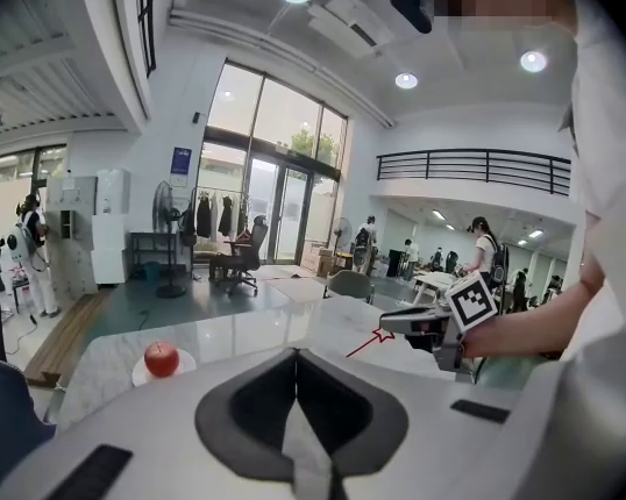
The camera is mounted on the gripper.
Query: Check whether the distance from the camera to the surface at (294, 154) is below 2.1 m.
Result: no
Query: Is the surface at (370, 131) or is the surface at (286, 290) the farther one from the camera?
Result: the surface at (370, 131)
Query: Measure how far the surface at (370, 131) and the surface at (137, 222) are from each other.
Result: 6.27 m
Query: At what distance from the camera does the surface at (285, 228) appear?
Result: 4.22 m
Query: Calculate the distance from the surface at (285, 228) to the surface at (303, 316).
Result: 3.68 m
